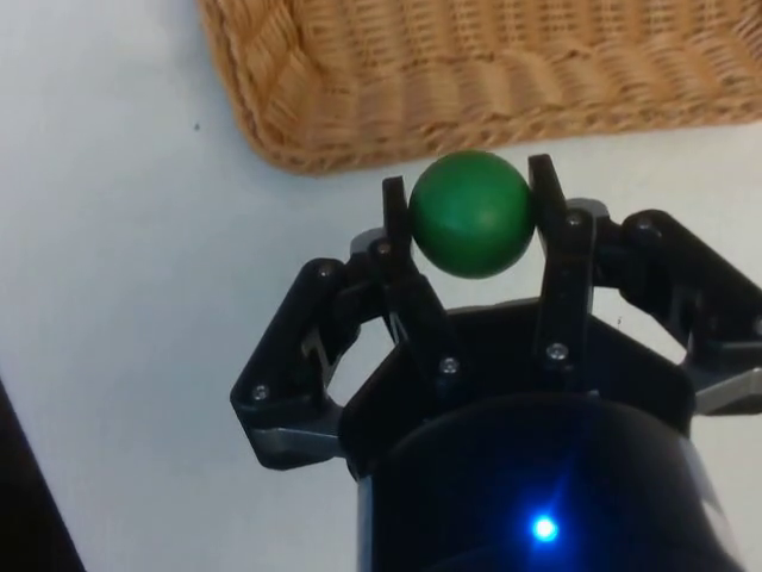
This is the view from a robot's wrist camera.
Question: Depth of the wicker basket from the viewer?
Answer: It's 0.38 m away.

